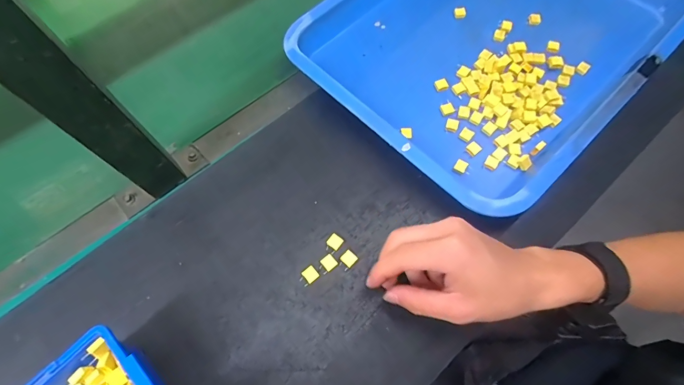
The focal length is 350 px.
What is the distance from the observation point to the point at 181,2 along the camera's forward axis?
19.89 inches

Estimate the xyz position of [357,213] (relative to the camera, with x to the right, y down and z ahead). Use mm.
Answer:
(16, 22, 374)

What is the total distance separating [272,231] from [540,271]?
247 millimetres

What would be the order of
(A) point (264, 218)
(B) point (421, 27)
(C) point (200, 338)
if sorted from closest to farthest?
1. (C) point (200, 338)
2. (A) point (264, 218)
3. (B) point (421, 27)

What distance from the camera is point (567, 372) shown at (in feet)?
1.34

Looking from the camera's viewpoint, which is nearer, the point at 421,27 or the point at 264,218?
the point at 264,218

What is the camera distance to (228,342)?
0.33 metres

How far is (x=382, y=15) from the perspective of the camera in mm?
468

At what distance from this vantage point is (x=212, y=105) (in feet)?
1.44

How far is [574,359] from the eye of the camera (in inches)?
16.09

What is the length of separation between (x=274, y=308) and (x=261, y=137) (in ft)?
0.64

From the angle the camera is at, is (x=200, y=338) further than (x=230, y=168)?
No

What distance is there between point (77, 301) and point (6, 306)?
74 mm

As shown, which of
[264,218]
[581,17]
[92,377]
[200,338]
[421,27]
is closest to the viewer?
[92,377]

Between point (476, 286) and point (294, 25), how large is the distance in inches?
13.93

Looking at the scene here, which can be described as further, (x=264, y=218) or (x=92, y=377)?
(x=264, y=218)

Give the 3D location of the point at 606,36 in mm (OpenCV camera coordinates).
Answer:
(399, -235, 537)

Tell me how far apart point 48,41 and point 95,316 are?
247 mm

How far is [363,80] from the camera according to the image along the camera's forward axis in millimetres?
444

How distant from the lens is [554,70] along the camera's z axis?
0.42 m

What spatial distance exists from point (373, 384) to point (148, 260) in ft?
0.82

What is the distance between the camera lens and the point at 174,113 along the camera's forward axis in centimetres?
42.2

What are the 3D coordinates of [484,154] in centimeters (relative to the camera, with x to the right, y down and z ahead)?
(15.7, -4.2, 39.0)
